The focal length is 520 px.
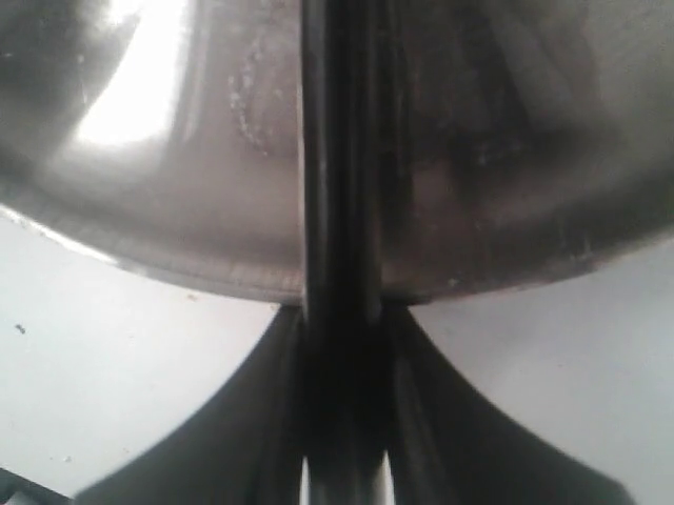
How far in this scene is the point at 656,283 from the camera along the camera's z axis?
11.9 cm

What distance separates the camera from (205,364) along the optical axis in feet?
0.513

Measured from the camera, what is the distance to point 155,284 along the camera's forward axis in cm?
14.7

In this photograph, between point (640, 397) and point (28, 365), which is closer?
point (640, 397)

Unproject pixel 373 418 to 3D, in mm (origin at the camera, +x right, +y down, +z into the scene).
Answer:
(7, 36, 100)

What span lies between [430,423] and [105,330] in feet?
0.396

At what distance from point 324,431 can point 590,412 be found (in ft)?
0.258

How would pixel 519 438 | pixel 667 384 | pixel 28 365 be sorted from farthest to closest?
pixel 28 365
pixel 667 384
pixel 519 438

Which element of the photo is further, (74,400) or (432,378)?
(74,400)

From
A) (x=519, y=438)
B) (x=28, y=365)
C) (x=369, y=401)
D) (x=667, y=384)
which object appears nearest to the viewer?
(x=519, y=438)

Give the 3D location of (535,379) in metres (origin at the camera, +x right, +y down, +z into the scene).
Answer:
(0.052, 0.039, 0.136)

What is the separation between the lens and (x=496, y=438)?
66 millimetres

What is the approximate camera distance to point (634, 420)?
136 mm

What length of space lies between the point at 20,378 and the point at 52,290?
1.66 inches

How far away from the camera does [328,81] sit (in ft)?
0.300

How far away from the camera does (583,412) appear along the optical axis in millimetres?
138

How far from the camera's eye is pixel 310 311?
0.326 ft

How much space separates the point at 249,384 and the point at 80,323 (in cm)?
10.0

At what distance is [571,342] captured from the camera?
13.0 cm

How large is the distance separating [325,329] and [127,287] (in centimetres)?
7.7

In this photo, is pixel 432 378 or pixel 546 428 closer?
pixel 432 378

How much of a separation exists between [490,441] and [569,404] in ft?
0.280

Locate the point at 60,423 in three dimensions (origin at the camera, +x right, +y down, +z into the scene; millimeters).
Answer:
(-95, 66, 181)
